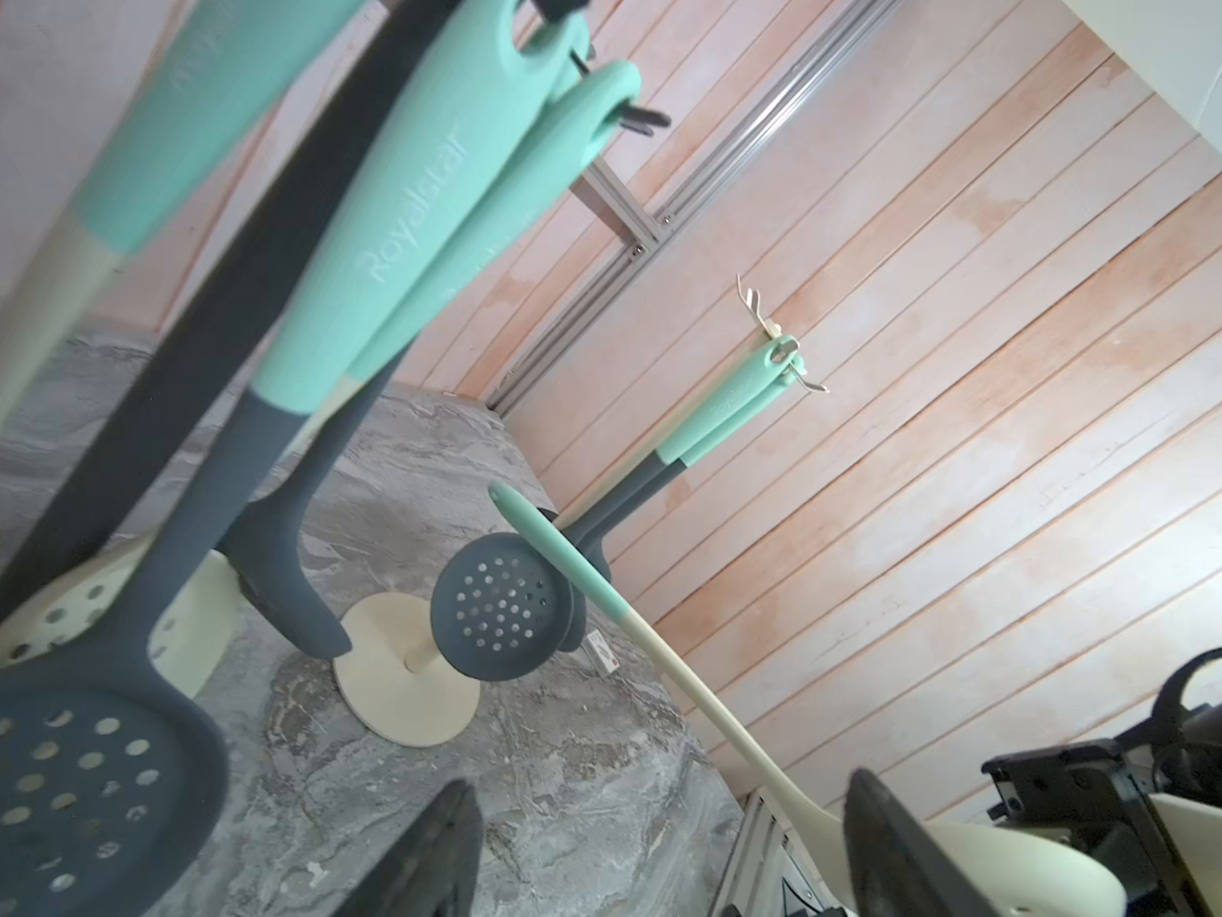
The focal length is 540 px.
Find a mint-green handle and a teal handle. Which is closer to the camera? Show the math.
Mint-green handle: pixel (573, 130), depth ≈ 12.7 cm
Teal handle: pixel (247, 43), depth ≈ 10.6 cm
Compare the depths: 10.6 < 12.7
Closer: teal handle
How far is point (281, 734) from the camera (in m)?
0.365
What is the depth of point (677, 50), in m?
0.621
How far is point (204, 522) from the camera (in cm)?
14.6
